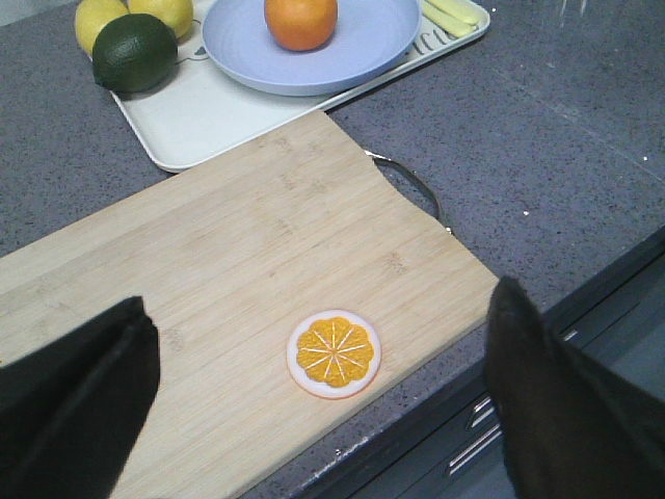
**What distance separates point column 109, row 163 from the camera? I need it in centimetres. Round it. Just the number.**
46

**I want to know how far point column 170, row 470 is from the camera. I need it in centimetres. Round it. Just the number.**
28

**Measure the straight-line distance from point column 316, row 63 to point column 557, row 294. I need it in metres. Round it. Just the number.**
0.32

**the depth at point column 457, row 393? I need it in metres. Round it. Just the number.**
0.35

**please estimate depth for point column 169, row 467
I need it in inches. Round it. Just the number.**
11

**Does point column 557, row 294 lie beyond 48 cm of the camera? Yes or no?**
no

